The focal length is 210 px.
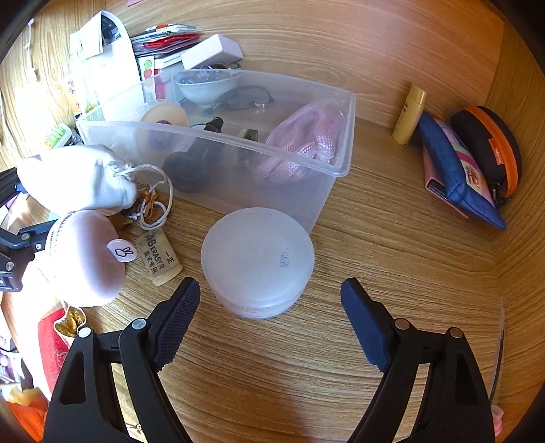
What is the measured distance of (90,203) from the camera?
0.328ft

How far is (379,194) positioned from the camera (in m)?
0.191

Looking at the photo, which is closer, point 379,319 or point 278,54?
point 379,319

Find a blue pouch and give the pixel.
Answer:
(456, 170)

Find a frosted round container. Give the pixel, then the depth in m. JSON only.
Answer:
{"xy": [257, 260], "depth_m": 0.112}

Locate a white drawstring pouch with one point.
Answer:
[75,179]

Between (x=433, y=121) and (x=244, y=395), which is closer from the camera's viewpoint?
(x=244, y=395)

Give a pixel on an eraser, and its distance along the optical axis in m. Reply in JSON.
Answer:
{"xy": [159, 258], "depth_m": 0.126}

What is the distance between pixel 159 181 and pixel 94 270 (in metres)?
0.100

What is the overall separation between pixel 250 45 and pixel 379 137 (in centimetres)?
25.7

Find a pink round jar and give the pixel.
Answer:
(85, 258)

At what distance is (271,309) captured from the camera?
10.2cm

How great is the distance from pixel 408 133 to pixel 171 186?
1.046 feet

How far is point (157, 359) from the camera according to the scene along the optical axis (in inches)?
2.12

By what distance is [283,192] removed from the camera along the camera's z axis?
4.66 inches

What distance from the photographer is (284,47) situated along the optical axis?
0.241 metres

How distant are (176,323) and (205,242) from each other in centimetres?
5.1

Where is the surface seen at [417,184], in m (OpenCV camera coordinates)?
(0.184, -0.051, 0.210)

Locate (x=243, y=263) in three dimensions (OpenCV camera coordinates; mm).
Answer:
(-14, 20, 110)

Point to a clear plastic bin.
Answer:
(218, 146)

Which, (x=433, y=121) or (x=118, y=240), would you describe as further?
(x=433, y=121)

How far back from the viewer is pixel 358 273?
0.140 meters

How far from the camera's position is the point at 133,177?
12.8 cm
